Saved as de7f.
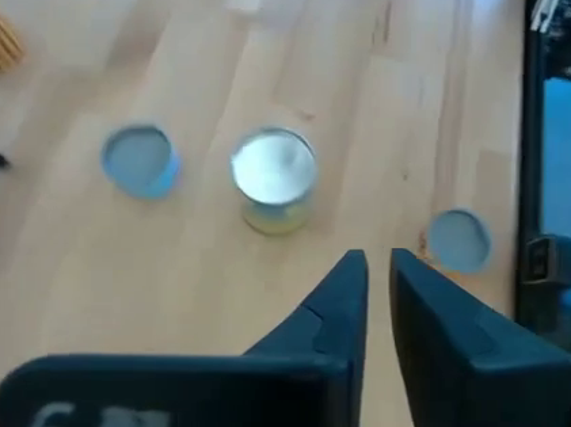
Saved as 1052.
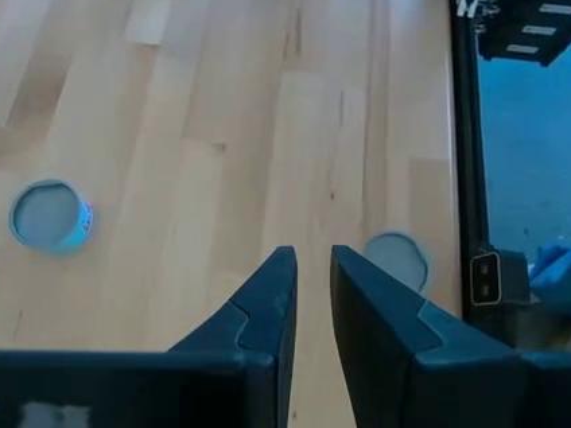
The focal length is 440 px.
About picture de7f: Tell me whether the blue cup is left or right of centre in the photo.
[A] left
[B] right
A
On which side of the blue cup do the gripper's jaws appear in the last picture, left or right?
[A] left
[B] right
B
